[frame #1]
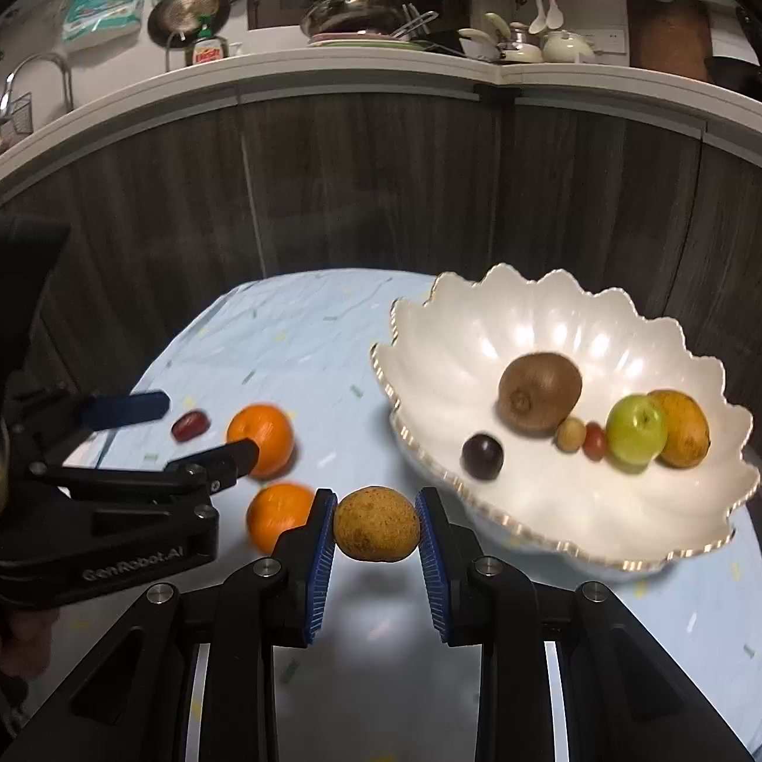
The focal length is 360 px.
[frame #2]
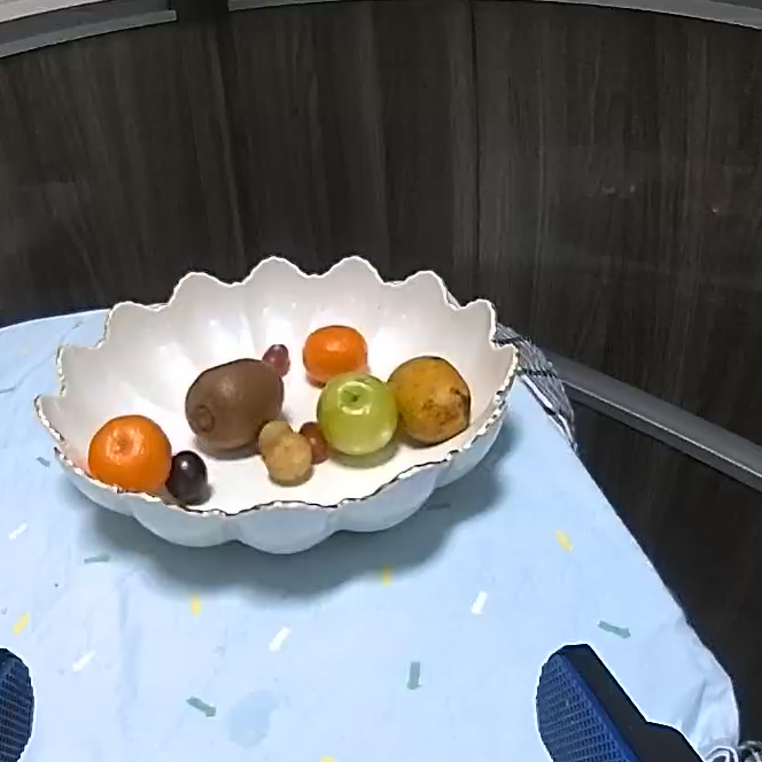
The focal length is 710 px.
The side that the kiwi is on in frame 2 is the left.
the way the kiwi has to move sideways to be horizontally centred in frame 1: left.
